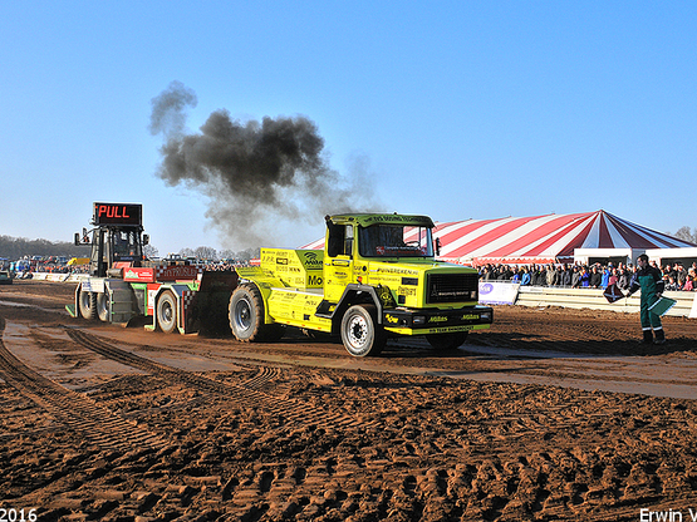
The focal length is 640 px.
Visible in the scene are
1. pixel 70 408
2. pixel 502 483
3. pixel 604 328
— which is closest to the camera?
pixel 502 483

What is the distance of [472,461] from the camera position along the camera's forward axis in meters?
5.26

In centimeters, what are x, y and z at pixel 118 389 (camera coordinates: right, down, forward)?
(-296, 166, 824)

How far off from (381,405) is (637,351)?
22.8ft

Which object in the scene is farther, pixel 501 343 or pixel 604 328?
pixel 604 328

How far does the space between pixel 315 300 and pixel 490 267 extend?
18904 millimetres

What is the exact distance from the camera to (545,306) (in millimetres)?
23159

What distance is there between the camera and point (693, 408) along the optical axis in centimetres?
718

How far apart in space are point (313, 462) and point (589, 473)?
7.07 feet

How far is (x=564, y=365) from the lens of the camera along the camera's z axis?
10488 millimetres

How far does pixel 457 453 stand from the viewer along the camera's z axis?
18.0 ft

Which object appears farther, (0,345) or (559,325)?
(559,325)

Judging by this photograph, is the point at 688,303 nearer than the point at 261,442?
No

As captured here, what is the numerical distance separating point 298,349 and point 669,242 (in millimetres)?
25584

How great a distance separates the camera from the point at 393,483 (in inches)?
186

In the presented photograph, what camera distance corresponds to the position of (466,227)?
4189 cm

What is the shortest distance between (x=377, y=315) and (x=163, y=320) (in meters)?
6.79

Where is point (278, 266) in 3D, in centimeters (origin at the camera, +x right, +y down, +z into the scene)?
(-148, 12, 1347)

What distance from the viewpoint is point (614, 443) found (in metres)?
5.76

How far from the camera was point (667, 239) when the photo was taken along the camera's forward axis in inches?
1269

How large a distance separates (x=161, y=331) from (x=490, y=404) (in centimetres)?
1058

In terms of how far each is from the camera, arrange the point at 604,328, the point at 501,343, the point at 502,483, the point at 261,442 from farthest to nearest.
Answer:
1. the point at 604,328
2. the point at 501,343
3. the point at 261,442
4. the point at 502,483

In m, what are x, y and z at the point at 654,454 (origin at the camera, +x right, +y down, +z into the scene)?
(2.57, 1.63, 5.43)
